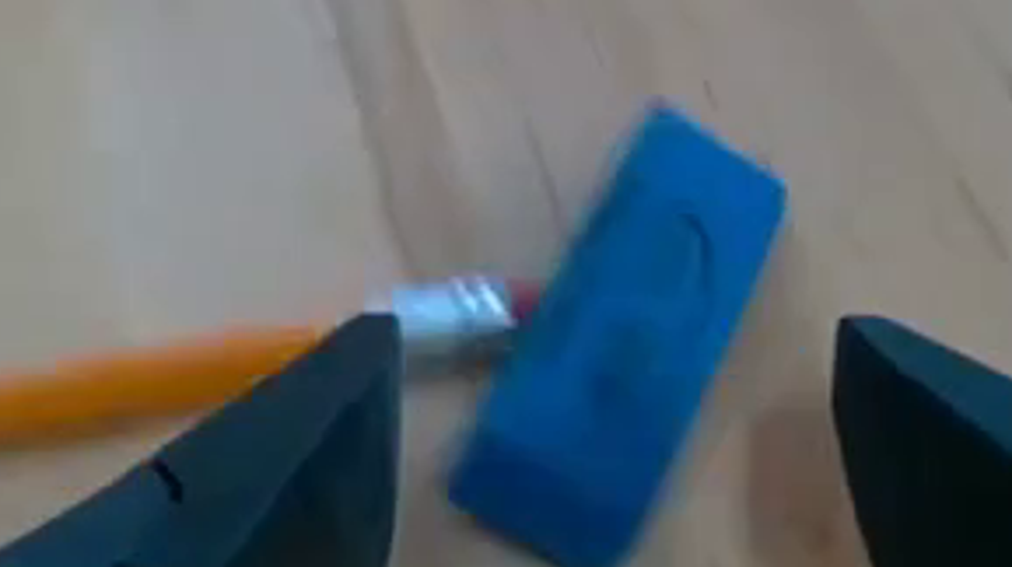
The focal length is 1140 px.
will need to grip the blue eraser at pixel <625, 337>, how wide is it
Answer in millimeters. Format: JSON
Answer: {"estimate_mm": 20}
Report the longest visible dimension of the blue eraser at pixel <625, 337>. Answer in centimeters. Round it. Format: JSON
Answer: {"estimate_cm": 5}
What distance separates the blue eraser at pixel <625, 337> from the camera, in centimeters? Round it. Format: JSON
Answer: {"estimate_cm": 12}
